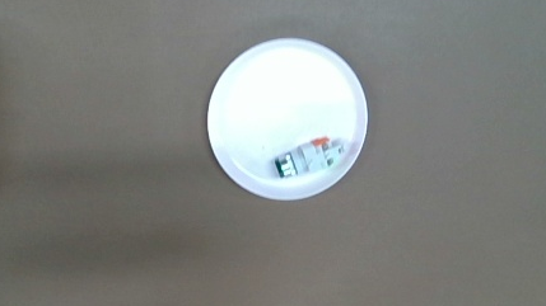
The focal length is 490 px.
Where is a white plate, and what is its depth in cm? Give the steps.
Pixel: (287, 93)
Opposite edges: (230, 176), (344, 62)
Span in the image = sqrt((344 - 230)^2 + (176 - 62)^2) = 161 px
Actual span ≈ 18.5 cm
Depth = focal length * actual span / span in the image = 490 * 18.5 / 161 = 56.3 cm
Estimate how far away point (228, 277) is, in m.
0.633
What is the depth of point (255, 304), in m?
0.641
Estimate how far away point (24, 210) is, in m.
0.618
